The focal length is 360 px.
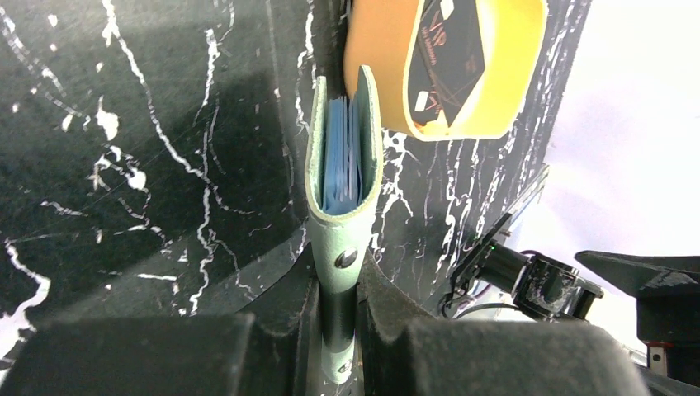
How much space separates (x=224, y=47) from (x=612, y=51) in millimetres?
649

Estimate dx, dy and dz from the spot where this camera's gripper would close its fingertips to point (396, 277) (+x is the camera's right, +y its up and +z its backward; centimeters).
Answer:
(5.3, -5.5, -19.3)

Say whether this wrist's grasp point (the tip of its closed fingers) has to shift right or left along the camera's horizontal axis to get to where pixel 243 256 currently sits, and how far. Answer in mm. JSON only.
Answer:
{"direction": "left", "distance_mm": 48}

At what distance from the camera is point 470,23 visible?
0.208 meters

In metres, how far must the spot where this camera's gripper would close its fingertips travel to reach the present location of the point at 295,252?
0.069

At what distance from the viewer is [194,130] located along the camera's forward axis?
5.44 inches

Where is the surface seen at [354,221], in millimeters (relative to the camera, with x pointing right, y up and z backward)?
(2, -5, -81)

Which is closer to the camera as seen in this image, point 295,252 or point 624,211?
point 295,252

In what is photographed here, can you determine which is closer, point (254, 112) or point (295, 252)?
point (254, 112)

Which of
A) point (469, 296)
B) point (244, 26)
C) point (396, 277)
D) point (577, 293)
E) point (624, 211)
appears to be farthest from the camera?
point (624, 211)

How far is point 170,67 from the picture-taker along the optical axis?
12.3 cm

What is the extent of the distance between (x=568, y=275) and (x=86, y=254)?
51.6 cm

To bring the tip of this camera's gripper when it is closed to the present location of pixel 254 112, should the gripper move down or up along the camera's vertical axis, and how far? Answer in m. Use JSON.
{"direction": "up", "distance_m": 0.056}

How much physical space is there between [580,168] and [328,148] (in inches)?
28.66

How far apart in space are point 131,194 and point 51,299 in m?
0.044

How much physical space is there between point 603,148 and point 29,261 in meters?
0.765

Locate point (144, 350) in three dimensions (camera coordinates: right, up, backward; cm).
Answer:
(-1.8, -1.3, -3.1)

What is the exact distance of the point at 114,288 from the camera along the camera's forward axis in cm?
13.7

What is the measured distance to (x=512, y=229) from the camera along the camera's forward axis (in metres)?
0.668

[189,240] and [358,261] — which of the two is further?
[189,240]

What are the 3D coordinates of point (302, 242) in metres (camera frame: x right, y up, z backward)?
(-0.025, -0.025, -0.215)

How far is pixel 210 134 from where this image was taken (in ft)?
0.472

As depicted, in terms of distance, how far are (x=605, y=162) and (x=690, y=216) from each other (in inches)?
5.92

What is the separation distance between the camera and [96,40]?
4.14 inches

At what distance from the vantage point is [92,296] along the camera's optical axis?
0.131 meters

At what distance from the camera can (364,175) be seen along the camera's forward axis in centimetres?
9.5

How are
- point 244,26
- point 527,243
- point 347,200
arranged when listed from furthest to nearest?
point 527,243
point 244,26
point 347,200
